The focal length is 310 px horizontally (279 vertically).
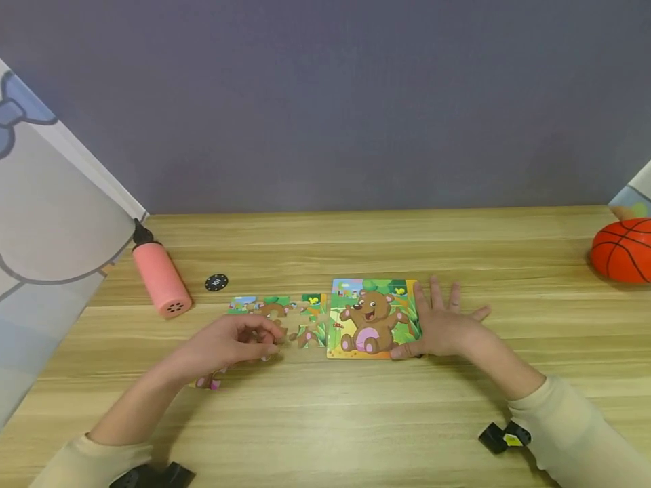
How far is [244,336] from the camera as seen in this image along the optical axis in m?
0.454

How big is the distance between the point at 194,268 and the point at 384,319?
360 millimetres

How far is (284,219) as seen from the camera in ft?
2.240

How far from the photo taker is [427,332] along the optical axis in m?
0.403

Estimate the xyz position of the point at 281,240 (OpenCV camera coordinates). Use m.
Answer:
(-0.085, -0.008, 0.625)

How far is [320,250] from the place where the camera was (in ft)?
1.943

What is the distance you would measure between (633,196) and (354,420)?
2.271 ft

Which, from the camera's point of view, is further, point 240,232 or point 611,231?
point 240,232

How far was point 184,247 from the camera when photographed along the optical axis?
63.7 centimetres

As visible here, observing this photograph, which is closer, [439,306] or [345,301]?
[439,306]

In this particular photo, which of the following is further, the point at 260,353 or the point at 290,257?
the point at 290,257

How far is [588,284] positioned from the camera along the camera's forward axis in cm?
47.7

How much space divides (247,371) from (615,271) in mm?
592

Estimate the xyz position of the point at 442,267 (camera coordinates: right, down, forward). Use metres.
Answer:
(0.212, 0.047, 0.534)

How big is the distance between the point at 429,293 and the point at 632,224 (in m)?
0.338

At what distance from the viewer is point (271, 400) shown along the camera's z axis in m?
0.419

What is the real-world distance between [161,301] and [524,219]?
0.697 m

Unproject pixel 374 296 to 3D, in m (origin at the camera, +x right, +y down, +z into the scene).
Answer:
(0.082, 0.097, 0.505)

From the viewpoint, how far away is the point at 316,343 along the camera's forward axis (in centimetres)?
46.4

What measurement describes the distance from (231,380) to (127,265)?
1.058 ft

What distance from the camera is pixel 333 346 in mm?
455
